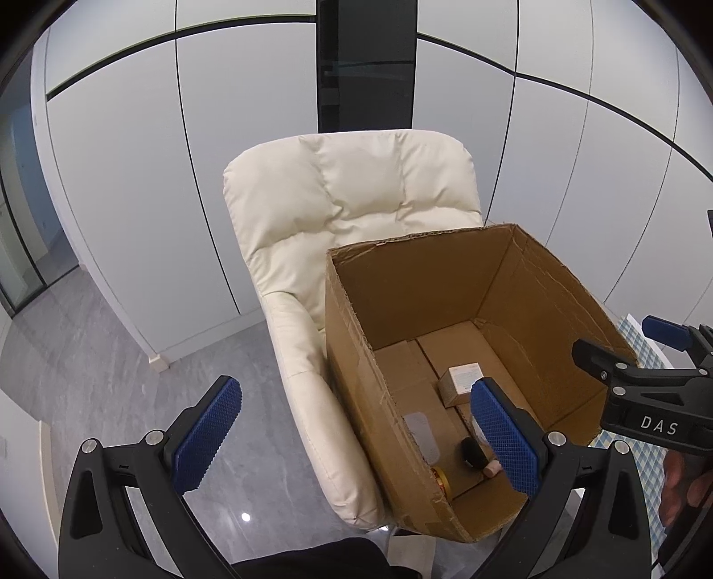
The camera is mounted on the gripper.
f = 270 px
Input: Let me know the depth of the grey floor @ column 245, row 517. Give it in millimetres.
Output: Close to 533 millimetres.
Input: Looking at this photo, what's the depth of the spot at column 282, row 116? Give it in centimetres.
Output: The camera is 60.0 centimetres from the spot at column 282, row 116.
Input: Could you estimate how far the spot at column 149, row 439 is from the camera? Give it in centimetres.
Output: About 5.8 centimetres.
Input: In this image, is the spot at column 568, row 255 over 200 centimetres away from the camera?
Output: no
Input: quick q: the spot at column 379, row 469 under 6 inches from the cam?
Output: no
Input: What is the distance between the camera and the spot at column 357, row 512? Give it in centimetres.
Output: Its depth is about 20.4 centimetres.
